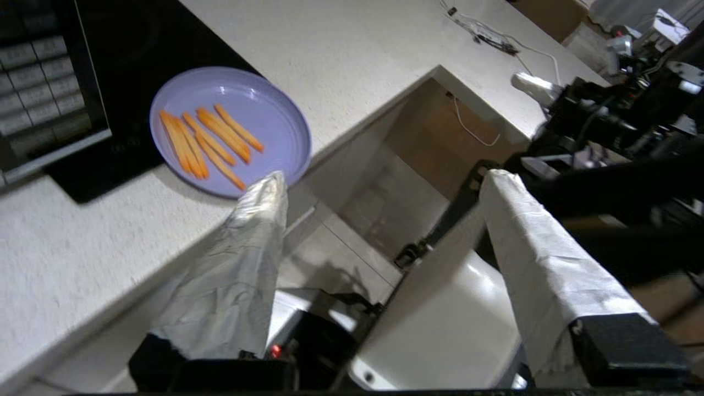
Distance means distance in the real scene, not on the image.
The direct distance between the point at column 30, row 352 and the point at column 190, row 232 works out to 0.161 m.
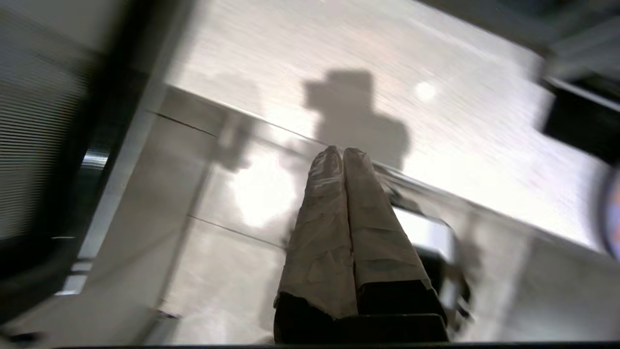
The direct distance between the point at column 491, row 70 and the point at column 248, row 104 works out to 0.270 m.
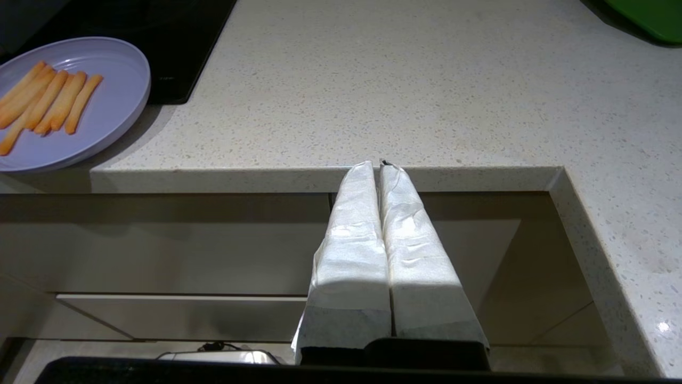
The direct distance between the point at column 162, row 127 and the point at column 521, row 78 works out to 0.359 m.
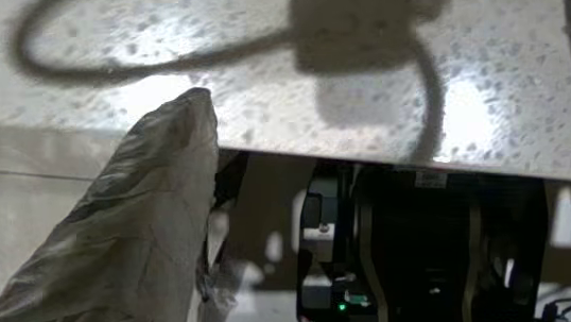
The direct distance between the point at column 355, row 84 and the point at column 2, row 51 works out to 0.109 m.
